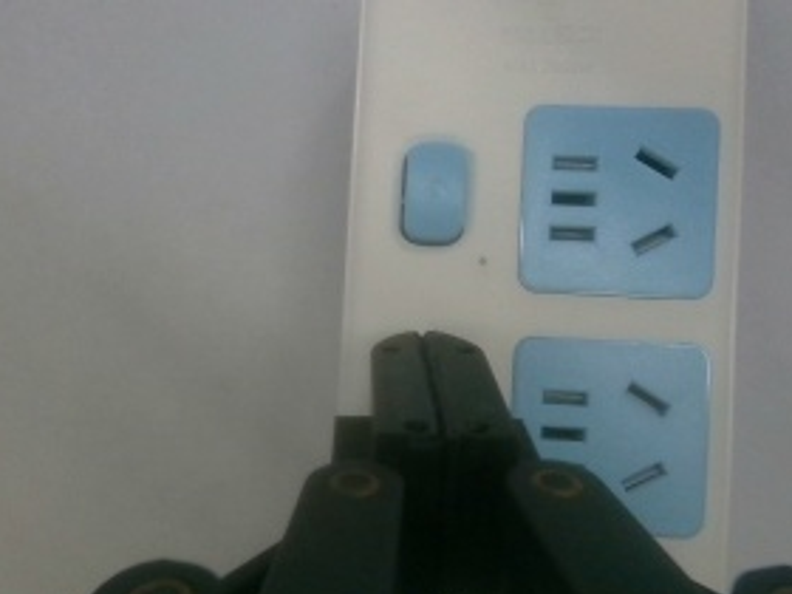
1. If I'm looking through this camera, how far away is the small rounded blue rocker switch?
I'd say 11.1 cm.
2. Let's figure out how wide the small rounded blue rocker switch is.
I'd put it at 1.2 cm.
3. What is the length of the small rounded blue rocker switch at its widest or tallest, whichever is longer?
1.9 cm.
